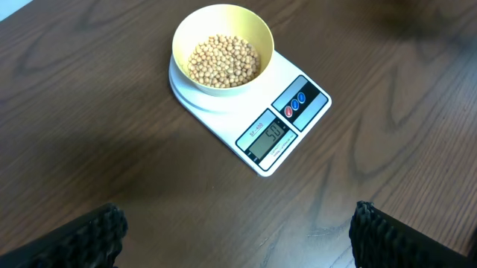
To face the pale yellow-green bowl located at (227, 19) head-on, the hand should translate 1.6 centimetres to the left and 6.8 centimetres up.
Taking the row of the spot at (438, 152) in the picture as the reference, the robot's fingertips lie below it.
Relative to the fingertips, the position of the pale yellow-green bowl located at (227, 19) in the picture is higher.
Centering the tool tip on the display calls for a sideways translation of 4.2 centimetres to the right.
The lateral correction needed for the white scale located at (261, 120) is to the right.
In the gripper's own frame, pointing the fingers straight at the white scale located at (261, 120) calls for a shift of 2.8 centimetres to the right and 5.2 centimetres down.
